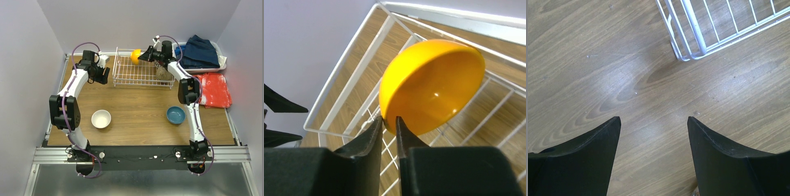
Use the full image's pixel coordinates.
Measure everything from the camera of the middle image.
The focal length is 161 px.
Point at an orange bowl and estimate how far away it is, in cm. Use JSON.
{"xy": [432, 85], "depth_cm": 19.8}
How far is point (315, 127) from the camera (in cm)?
66.4
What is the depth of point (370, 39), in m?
0.537
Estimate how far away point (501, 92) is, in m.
0.204
